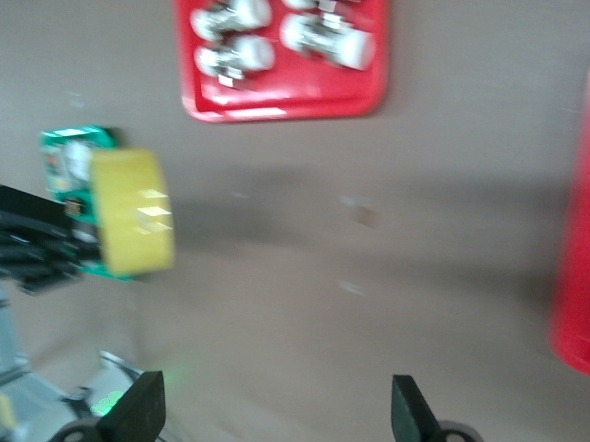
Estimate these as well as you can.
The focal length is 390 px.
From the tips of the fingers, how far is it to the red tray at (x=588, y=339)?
I estimate 0.414 m.
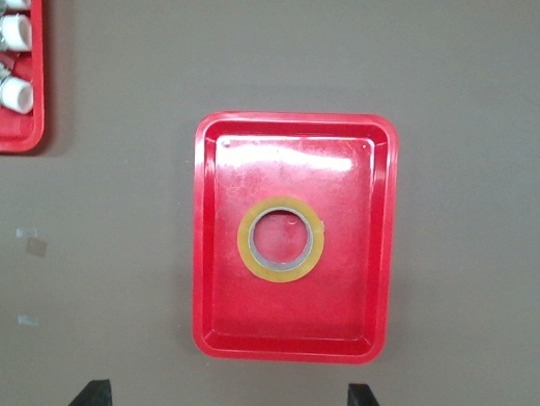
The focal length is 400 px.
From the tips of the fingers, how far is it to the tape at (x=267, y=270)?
I estimate 0.384 m.
